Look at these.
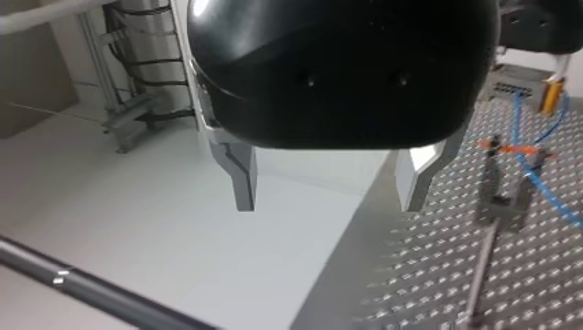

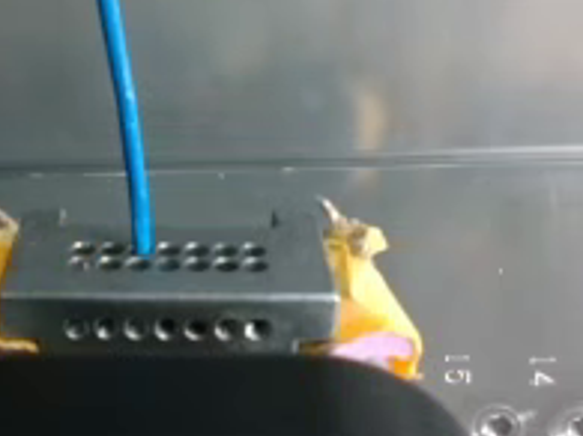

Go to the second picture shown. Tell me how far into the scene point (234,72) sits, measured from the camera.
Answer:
~24 centimeters
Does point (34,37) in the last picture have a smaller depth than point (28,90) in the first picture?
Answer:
Yes
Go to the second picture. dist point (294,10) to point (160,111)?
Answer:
~4 centimeters
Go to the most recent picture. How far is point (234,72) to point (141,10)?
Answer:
~3 centimeters
